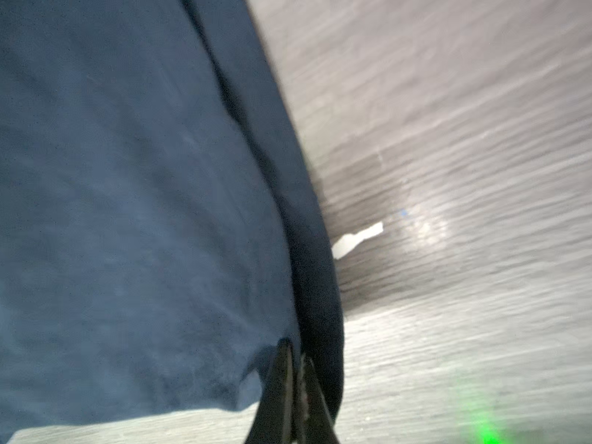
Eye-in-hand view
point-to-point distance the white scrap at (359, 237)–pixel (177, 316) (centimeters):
8.6
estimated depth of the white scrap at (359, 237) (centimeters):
9.9
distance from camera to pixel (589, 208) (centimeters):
7.9
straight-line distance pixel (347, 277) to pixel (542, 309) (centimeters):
7.5
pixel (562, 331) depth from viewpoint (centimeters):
9.4
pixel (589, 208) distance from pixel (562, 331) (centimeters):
4.8
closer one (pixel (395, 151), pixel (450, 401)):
pixel (395, 151)
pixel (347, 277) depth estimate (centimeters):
10.6
